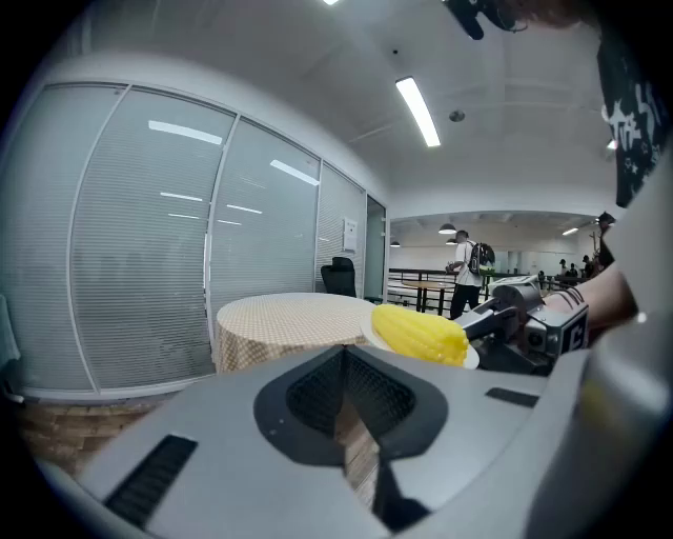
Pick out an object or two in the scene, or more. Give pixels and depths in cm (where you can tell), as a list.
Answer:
- corn (421, 333)
- tabletop (283, 315): 80.2 cm
- plate (472, 358)
- backpack (483, 256)

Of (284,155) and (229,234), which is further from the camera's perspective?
(284,155)

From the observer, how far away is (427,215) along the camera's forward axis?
2.88m

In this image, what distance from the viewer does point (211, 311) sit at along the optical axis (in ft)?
3.35

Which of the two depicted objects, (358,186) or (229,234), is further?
(358,186)

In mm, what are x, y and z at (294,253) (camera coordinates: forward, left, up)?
(1617, 454, 167)

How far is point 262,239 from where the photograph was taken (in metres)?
1.33

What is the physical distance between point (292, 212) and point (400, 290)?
300.3 centimetres

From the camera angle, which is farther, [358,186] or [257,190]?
[358,186]

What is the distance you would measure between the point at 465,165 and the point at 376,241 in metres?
2.39

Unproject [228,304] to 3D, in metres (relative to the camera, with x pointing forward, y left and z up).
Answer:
(0.884, 0.700, -0.227)

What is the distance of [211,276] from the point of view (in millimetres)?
1021

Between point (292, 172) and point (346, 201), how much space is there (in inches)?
37.17

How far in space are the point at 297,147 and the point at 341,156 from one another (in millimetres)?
825

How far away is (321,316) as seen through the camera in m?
0.82

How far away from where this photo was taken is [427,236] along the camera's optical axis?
155.02 inches

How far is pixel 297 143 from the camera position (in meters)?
1.46

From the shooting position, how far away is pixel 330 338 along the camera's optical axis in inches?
22.51
